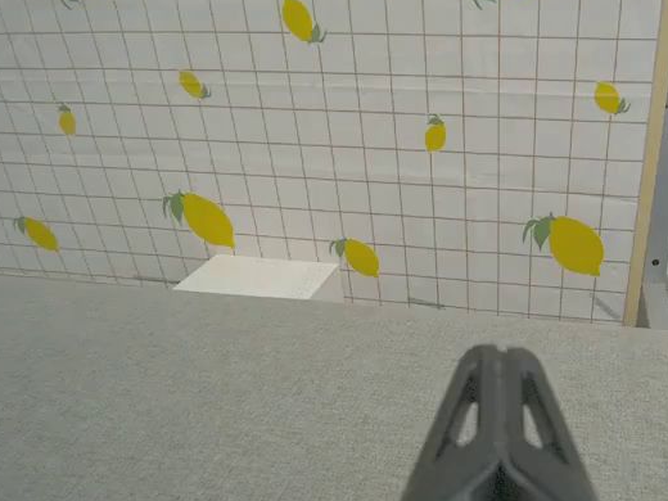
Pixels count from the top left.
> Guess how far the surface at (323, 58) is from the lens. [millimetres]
About 919 mm.
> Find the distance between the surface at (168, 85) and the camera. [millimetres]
Around 1032 mm.
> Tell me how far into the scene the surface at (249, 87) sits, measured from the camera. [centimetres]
Approximately 98.2 cm.
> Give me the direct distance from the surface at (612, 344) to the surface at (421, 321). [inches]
I'd say 5.1 in.
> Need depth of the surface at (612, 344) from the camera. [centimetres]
The camera is 38.0 cm from the surface at (612, 344).
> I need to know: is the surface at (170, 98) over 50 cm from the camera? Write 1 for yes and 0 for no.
1
